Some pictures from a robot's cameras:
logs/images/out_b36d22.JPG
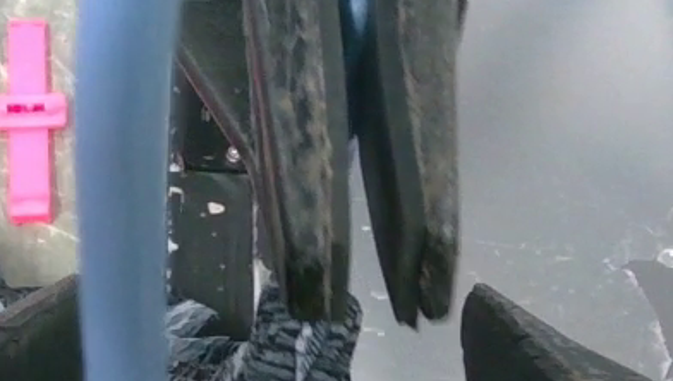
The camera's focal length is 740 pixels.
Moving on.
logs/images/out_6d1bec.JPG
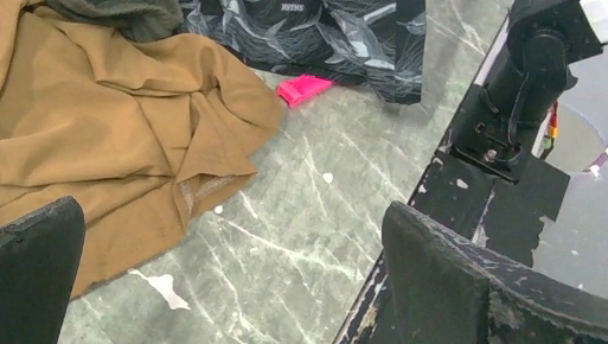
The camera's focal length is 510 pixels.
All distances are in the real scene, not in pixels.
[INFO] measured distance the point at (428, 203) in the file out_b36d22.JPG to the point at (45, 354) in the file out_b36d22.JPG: 3.2 inches
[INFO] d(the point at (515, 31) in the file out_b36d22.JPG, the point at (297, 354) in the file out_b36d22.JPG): 23.4 inches
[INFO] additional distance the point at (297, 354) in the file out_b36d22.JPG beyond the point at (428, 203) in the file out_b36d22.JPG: 2.2 inches
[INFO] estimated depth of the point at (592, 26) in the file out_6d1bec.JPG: 17.2 inches
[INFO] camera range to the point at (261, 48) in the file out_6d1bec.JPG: 22.0 inches
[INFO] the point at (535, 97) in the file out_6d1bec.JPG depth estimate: 19.7 inches
